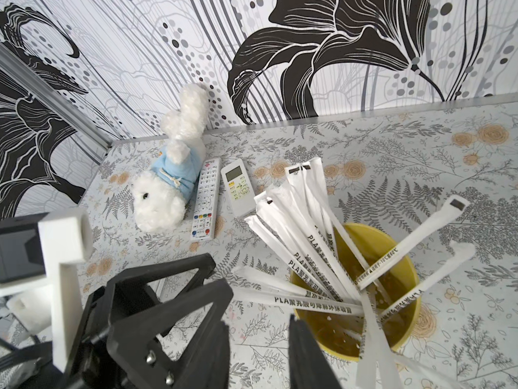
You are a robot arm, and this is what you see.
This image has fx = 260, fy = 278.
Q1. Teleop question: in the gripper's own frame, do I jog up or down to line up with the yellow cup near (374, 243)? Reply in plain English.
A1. In the end effector's frame, the vertical direction toward the yellow cup near (374, 243) is down.

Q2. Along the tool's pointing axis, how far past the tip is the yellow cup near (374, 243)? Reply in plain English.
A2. In the pointing direction, the distance still to close between the jaws and the yellow cup near (374, 243) is 15.2 centimetres.

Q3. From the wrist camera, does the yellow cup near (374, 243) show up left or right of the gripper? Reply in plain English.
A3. To line up with the yellow cup near (374, 243), the gripper must shift right.

